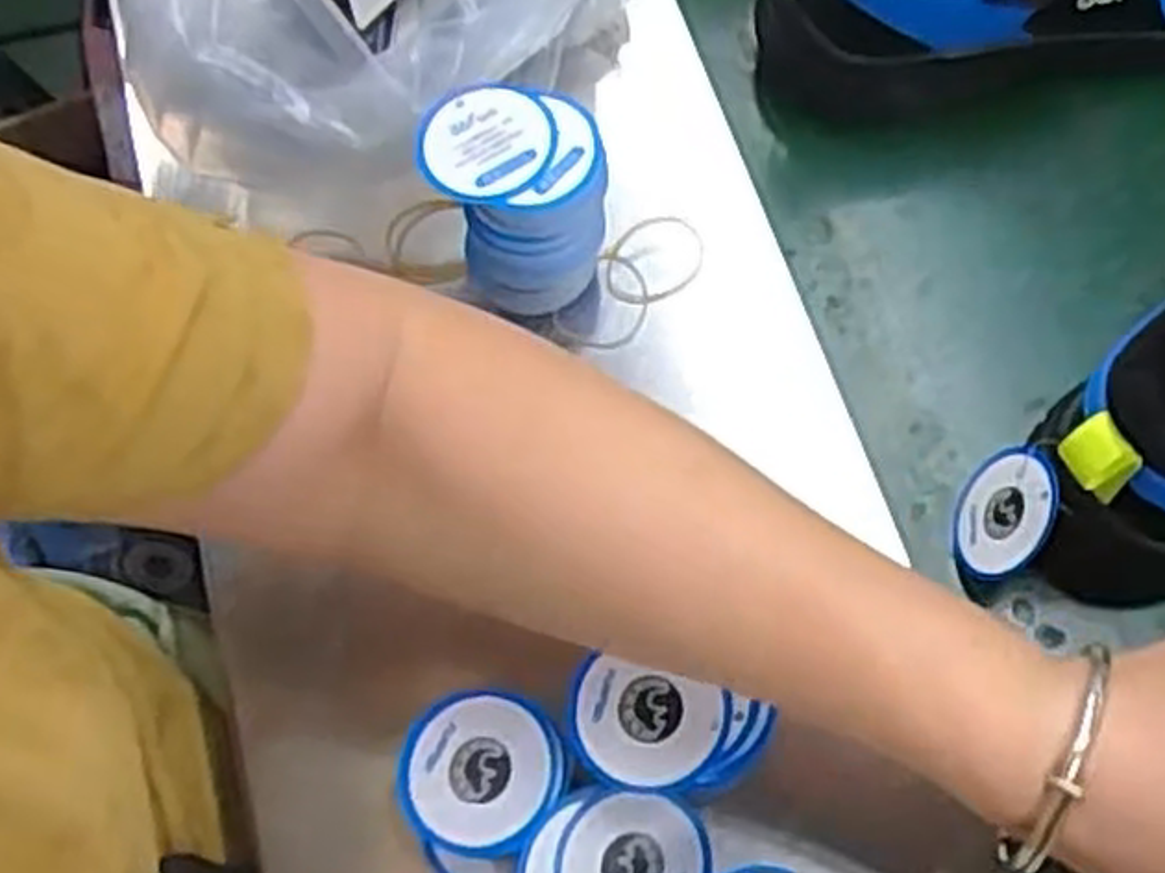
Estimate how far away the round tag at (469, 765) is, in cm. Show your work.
Edges: (395, 776), (565, 776)
Physical size ≈ 5.4 cm
Apparent size = 565 - 395 = 170 px
Focal length ≈ 1310 px
Depth = focal length * physical size / apparent size = 1310 * 5.4 / 170 = 41.6 cm
